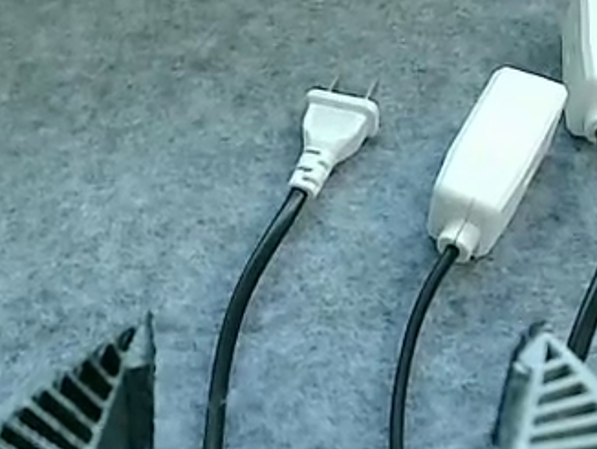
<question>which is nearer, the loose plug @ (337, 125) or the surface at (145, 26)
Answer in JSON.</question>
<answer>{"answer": "loose plug @ (337, 125)"}</answer>
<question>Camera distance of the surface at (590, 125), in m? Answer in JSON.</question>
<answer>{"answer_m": 0.252}</answer>
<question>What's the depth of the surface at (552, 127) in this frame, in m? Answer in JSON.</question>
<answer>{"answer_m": 0.237}</answer>
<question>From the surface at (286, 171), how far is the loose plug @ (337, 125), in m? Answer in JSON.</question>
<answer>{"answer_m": 0.021}</answer>
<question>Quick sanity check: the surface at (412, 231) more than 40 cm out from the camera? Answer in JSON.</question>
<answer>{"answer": false}</answer>
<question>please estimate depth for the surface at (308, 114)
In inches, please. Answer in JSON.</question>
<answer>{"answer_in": 10.2}</answer>
